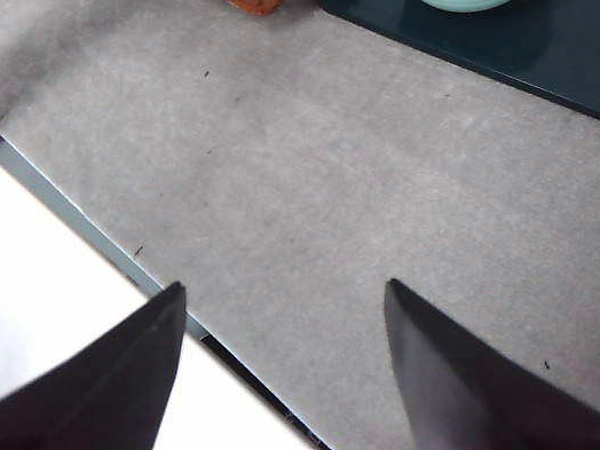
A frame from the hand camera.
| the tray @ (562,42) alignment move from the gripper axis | Right by 0.186 m and up by 0.028 m |
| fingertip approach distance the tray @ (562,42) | 0.250 m |
